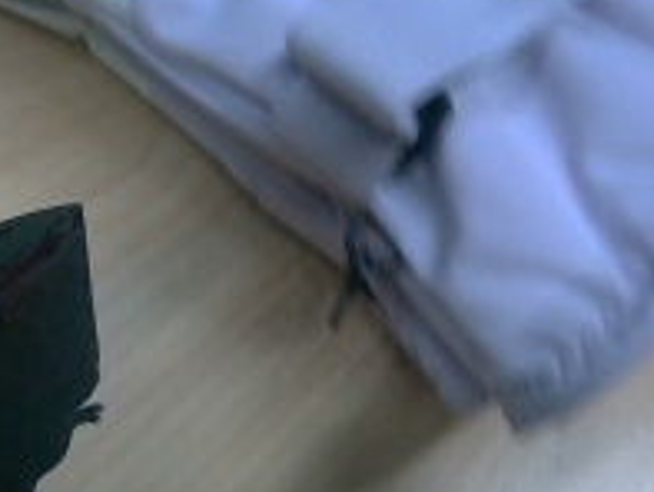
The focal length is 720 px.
What's the length of the vector from pixel (386, 181) to pixel (396, 98)? Give it in inches.
About 0.7 in.
What's the length of the vector from pixel (406, 437) to pixel (629, 320)? Give it in inches.
About 2.5 in.
What's the length of the vector from pixel (327, 98) to pixel (585, 307)? Give it in inches.
About 2.3 in.
What's the range from the camera to pixel (386, 181)? Give it in inches.
About 5.1 in.
Let me know how far beyond pixel (629, 320) pixel (406, 437) sits along the viewing direction. Give it in inches.
About 1.8 in.
I'd like the distance from the camera to pixel (396, 98). Give it in inches.
About 4.7 in.
